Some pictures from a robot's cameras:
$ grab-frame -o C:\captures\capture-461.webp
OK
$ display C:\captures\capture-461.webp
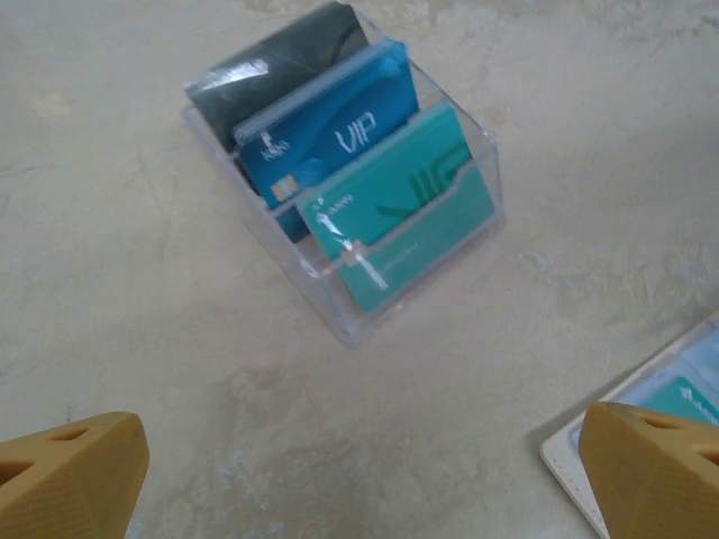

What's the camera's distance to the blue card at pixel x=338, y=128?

~0.20 m

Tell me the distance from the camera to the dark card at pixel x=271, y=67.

~0.20 m

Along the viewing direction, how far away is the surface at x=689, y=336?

~0.19 m

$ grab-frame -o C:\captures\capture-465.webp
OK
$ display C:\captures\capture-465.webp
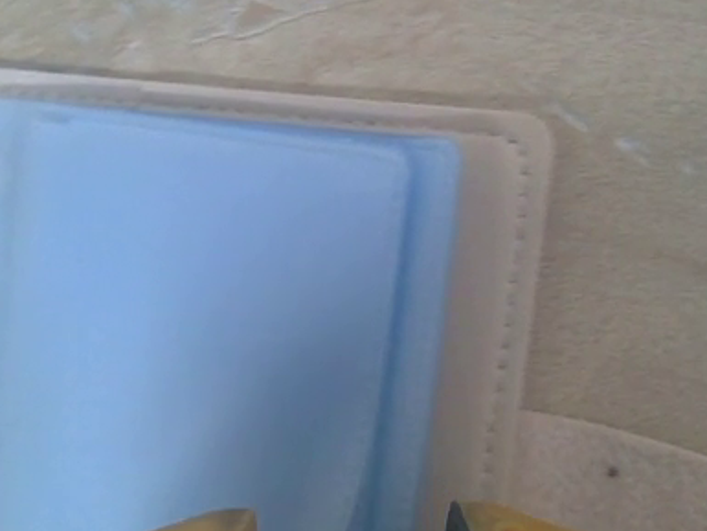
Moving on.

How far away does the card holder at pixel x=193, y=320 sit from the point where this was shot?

~0.10 m

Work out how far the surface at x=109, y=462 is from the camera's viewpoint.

~0.11 m

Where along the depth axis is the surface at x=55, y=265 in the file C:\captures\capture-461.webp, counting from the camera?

~0.24 m

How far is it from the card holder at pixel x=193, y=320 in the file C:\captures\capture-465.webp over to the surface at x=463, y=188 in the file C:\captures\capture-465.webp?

~0.04 m

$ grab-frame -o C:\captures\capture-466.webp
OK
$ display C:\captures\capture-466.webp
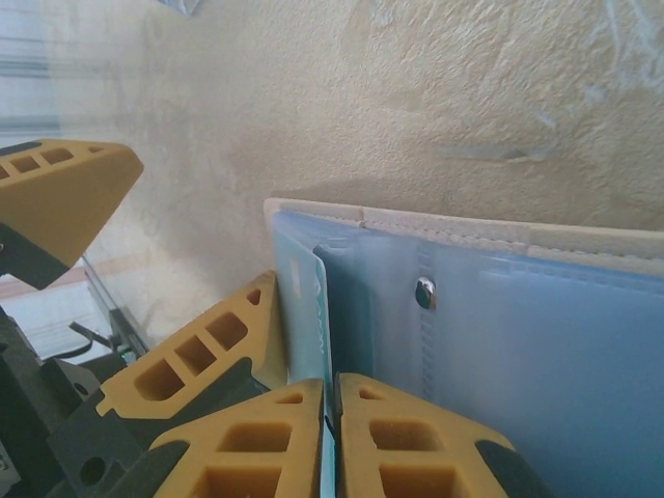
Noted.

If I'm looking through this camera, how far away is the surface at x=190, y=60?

~0.18 m

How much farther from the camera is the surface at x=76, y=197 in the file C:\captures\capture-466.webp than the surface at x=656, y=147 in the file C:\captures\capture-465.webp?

0.08 m

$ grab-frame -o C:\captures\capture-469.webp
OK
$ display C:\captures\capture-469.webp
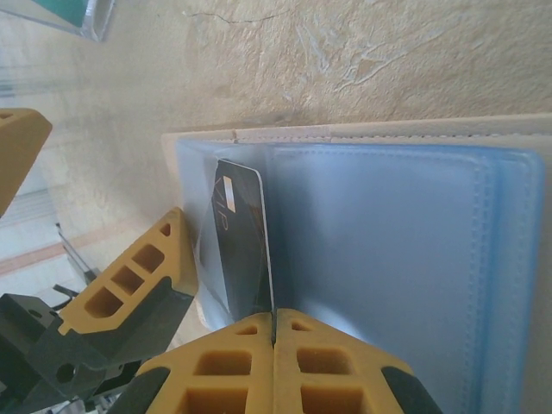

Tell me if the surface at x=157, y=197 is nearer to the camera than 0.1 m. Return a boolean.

false

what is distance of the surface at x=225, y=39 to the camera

~0.11 m

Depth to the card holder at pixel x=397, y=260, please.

~0.08 m

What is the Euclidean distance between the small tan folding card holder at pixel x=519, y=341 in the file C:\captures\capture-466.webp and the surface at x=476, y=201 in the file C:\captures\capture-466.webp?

~0.03 m

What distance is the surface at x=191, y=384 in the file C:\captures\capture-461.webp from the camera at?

~0.20 m

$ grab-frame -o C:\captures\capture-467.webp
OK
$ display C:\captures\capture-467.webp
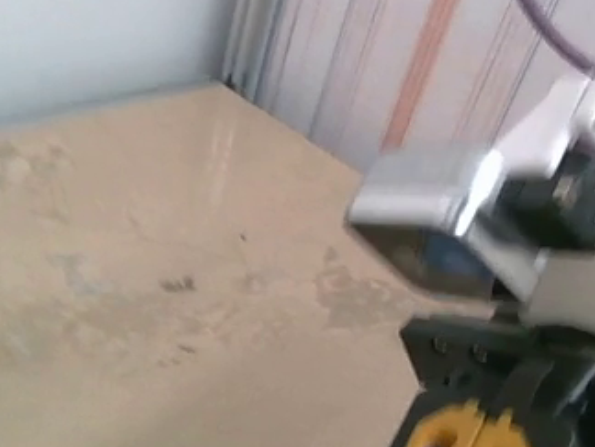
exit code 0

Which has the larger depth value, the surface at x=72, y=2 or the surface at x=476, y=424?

the surface at x=72, y=2

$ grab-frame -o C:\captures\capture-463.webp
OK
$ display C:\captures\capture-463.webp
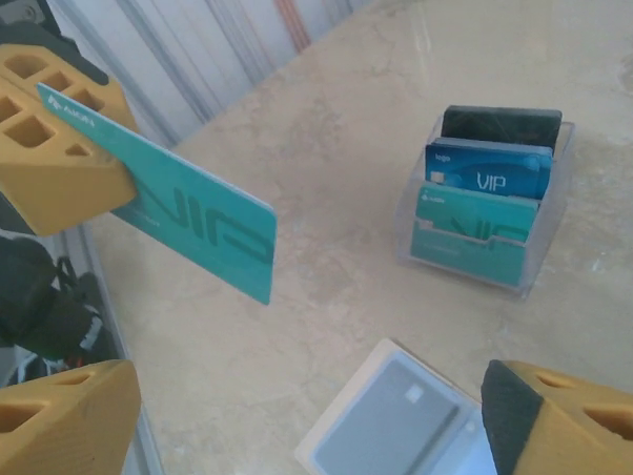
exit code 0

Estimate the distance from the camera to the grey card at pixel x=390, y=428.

~0.27 m

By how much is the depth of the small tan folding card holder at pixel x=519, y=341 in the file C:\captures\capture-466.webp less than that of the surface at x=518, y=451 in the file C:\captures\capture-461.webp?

0.10 m

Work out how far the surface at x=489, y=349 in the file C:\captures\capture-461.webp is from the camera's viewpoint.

~0.20 m

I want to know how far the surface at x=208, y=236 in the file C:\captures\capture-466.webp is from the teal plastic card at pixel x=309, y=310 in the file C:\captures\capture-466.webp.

~0.11 m

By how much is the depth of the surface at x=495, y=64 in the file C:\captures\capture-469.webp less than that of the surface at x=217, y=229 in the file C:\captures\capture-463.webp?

0.07 m

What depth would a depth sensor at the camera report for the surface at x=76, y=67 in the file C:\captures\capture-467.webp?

~0.89 m

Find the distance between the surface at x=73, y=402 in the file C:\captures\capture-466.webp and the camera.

~0.14 m

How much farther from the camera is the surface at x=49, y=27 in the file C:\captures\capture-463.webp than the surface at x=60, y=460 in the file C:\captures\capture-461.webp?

0.10 m

